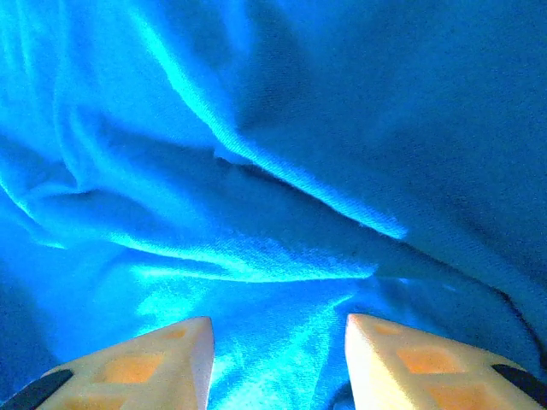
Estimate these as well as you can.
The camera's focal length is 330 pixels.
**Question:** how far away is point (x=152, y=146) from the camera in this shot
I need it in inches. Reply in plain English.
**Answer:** Approximately 5.2 inches.

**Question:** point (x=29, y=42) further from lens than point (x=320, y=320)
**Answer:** Yes

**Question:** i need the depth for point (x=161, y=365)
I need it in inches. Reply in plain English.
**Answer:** About 2.6 inches from the camera.

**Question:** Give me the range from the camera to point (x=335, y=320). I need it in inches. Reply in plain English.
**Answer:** Depth: 4.2 inches.

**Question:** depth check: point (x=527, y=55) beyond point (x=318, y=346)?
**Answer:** No

